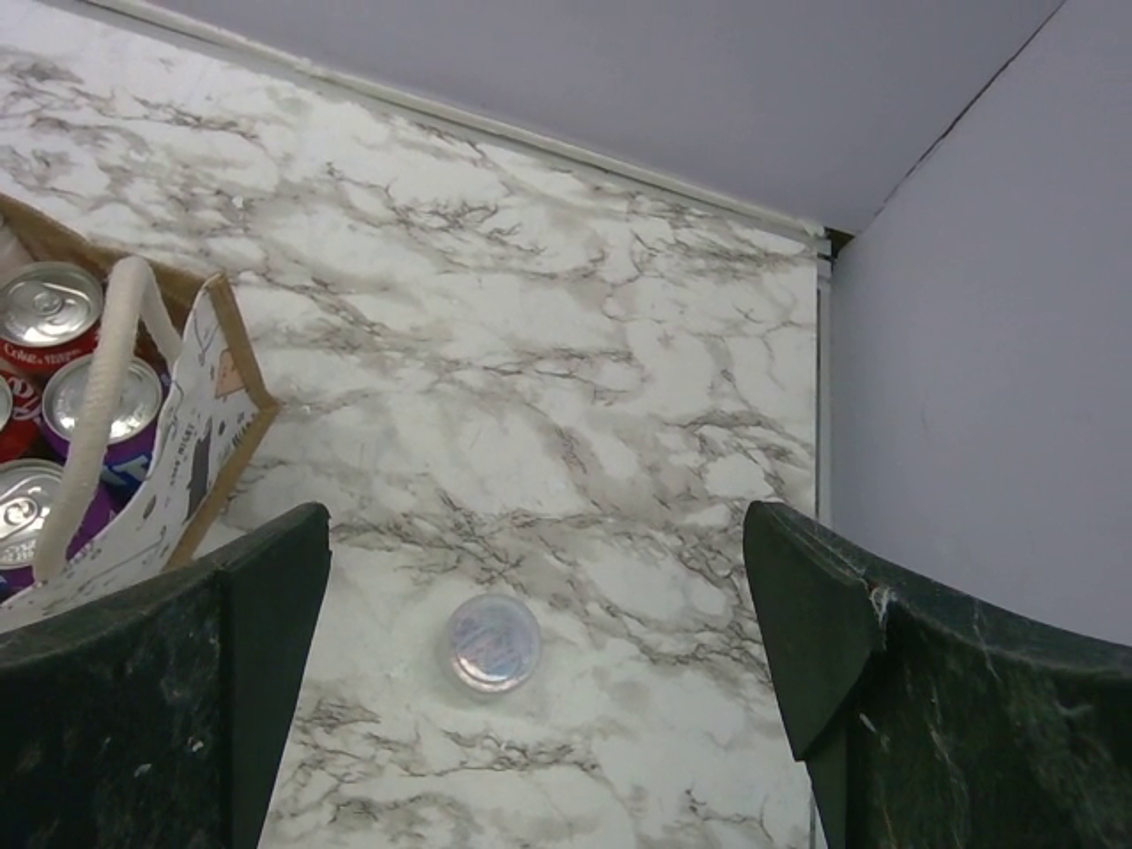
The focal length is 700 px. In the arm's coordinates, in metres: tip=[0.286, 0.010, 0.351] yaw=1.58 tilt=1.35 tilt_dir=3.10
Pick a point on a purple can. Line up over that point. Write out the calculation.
Purple can: pixel (29, 481)
Where the gripper would land: (432, 690)
Gap right in the image ≈ -0.205 m
Gap up in the image ≈ 0.079 m
Image right, in the arm's axes = (cos(yaw), sin(yaw)) = (cos(1.58), sin(1.58)) = (-0.009, 1.000)
Image up, in the arm's axes = (-sin(yaw), cos(yaw)) = (-1.000, -0.009)
Move = gap right × image right + gap up × image up = -0.205 × (-0.009, 1.000) + 0.079 × (-1.000, -0.009) = (-0.077, -0.206) m
Goal = tip + move = (0.286, 0.010) + (-0.077, -0.206) = (0.209, -0.196) m
Length of the move = √((-0.077)² + (-0.206)²) = 0.220 m
Lined up before the move (within 0.02 m)? 0.220 ≥ 0.02, so no
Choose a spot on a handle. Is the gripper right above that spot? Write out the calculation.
Handle: pixel (131, 287)
Where the gripper would land: (432, 690)
Gap right in the image ≈ -0.128 m
Gap up in the image ≈ 0.104 m
Image right, in the arm's axes = (cos(yaw), sin(yaw)) = (cos(1.58), sin(1.58)) = (-0.009, 1.000)
Image up, in the arm's axes = (-sin(yaw), cos(yaw)) = (-1.000, -0.009)
Move = gap right × image right + gap up × image up = -0.128 × (-0.009, 1.000) + 0.104 × (-1.000, -0.009) = (-0.103, -0.129) m
Goal = tip + move = (0.286, 0.010) + (-0.103, -0.129) = (0.183, -0.119) m
Length of the move = √((-0.103)² + (-0.129)²) = 0.165 m
Lined up (within 0.02 m)? 0.165 ≥ 0.02, so no
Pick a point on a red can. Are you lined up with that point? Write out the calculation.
Red can: pixel (22, 402)
Where the gripper would land: (432, 690)
Gap right in the image ≈ -0.222 m
Gap up in the image ≈ 0.122 m
Image right, in the arm's axes = (cos(yaw), sin(yaw)) = (cos(1.58), sin(1.58)) = (-0.009, 1.000)
Image up, in the arm's axes = (-sin(yaw), cos(yaw)) = (-1.000, -0.009)
Move = gap right × image right + gap up × image up = -0.222 × (-0.009, 1.000) + 0.122 × (-1.000, -0.009) = (-0.120, -0.223) m
Goal = tip + move = (0.286, 0.010) + (-0.120, -0.223) = (0.166, -0.213) m
Length of the move = √((-0.120)² + (-0.223)²) = 0.253 m
Lined up (within 0.02 m)? 0.253 ≥ 0.02, so no
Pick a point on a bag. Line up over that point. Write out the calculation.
Bag: pixel (218, 411)
Where the gripper would land: (432, 690)
Gap right in the image ≈ -0.140 m
Gap up in the image ≈ 0.143 m
Image right, in the arm's axes = (cos(yaw), sin(yaw)) = (cos(1.58), sin(1.58)) = (-0.009, 1.000)
Image up, in the arm's axes = (-sin(yaw), cos(yaw)) = (-1.000, -0.009)
Move = gap right × image right + gap up × image up = -0.140 × (-0.009, 1.000) + 0.143 × (-1.000, -0.009) = (-0.142, -0.141) m
Goal = tip + move = (0.286, 0.010) + (-0.142, -0.141) = (0.144, -0.131) m
Length of the move = √((-0.142)² + (-0.141)²) = 0.200 m
Lined up before the move (within 0.02 m)? 0.200 ≥ 0.02, so no
